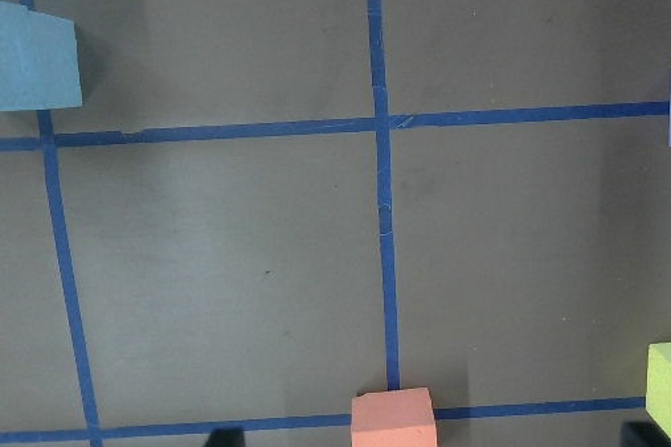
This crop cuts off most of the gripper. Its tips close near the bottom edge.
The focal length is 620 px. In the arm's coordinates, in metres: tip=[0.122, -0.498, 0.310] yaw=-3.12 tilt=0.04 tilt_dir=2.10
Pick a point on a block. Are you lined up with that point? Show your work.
Block: at (395, 427)
Where the gripper would land: (391, 231)
Error right in the image ~ -0.002 m
Error up in the image ~ -0.133 m
Image right, in the arm's axes = (cos(yaw), sin(yaw)) = (cos(-3.12), sin(-3.12)) = (-1.000, -0.022)
Image up, in the arm's axes = (-sin(yaw), cos(yaw)) = (0.022, -1.000)
Move = error right * image right + error up * image up = -0.002 * (-1.000, -0.022) + (-0.133) * (0.022, -1.000) = (-0.001, 0.133) m
New position = tip + move = (0.122, -0.498) + (-0.001, 0.133) = (0.121, -0.365) m
Length of the move = sqrt((-0.001)**2 + 0.133**2) = 0.133 m
Lined up (within 0.02 m)? 0.133 >= 0.02, so no
